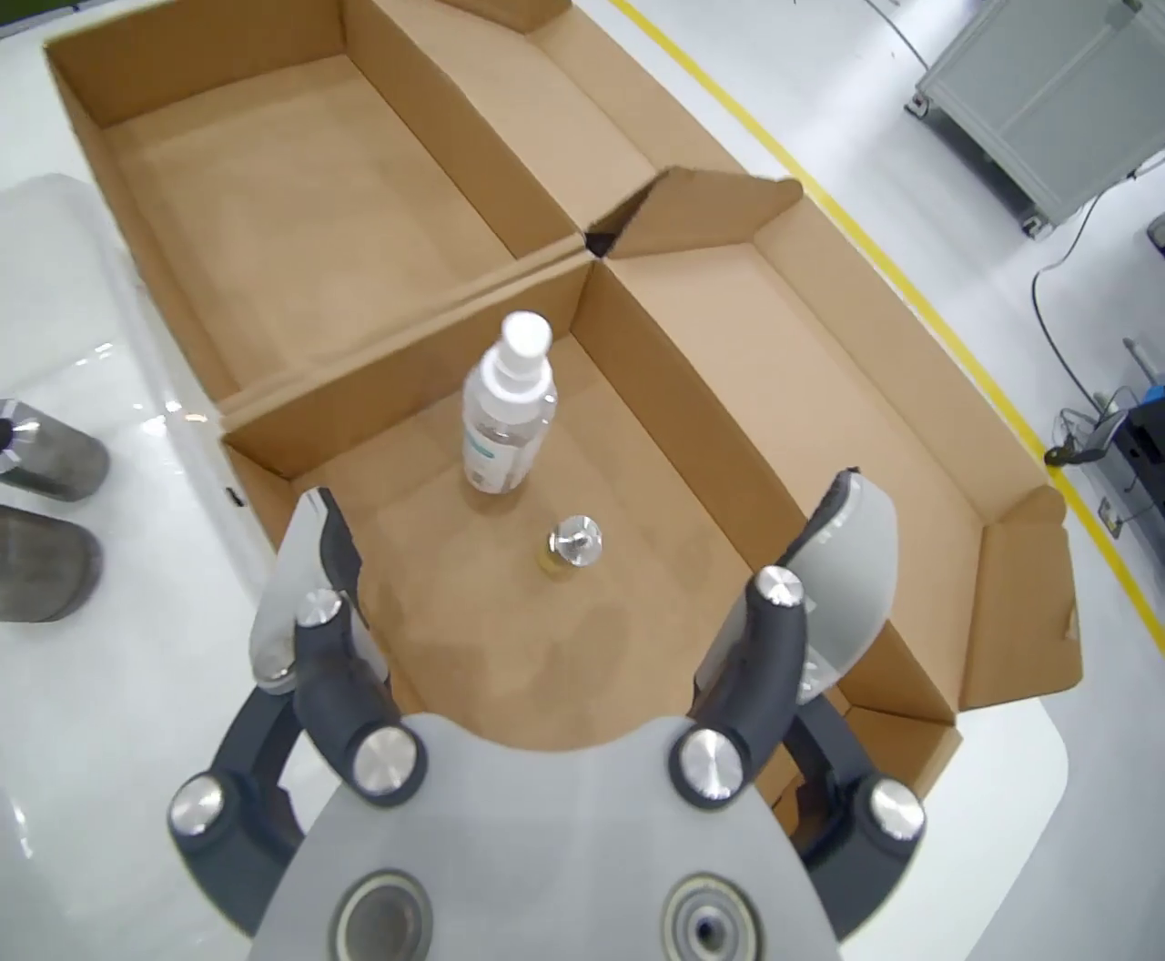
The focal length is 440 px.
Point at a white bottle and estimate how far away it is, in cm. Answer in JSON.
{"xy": [511, 399], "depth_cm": 15.7}
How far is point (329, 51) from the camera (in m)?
0.343
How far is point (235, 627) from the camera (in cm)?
21.8
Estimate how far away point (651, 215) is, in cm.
24.3
